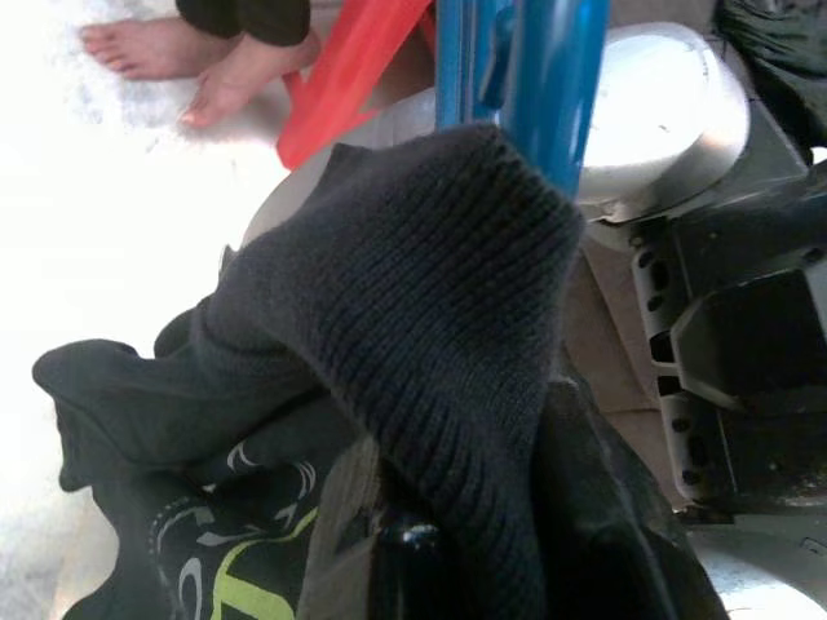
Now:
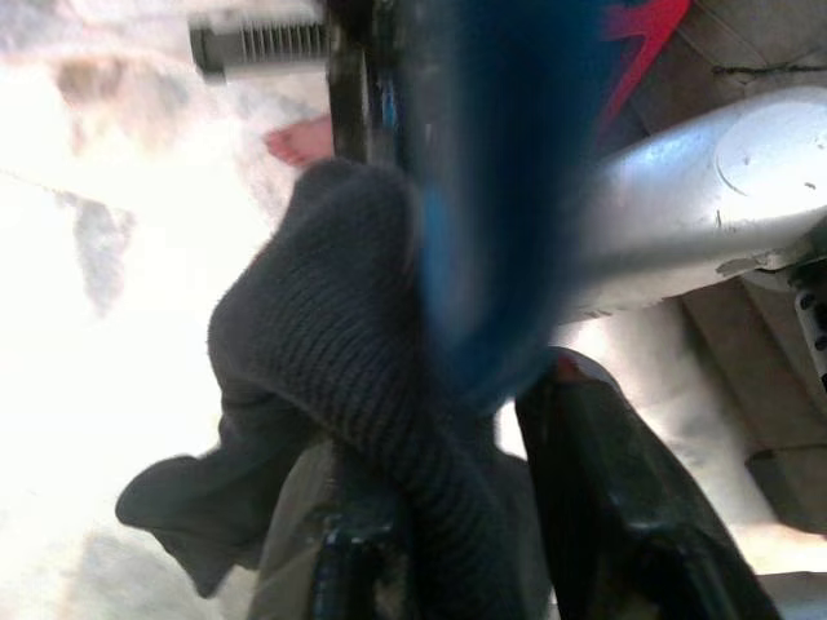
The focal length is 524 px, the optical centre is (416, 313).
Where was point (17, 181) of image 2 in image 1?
out of view
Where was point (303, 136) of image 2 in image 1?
[131, 38]
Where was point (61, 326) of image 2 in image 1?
out of view
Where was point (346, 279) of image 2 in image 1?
moved
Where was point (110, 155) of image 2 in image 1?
out of view
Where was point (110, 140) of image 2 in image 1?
out of view
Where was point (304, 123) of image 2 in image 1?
[134, 22]
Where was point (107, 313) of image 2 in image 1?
out of view
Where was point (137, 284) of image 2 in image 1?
out of view
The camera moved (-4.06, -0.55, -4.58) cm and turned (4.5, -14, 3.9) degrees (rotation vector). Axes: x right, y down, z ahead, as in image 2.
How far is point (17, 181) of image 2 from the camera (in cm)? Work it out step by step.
Same point in image 1: out of view, so can't triangulate
Estimated depth: about 77.3 cm
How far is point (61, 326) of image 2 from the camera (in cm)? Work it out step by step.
Same point in image 1: out of view, so can't triangulate
Estimated depth: about 72.3 cm
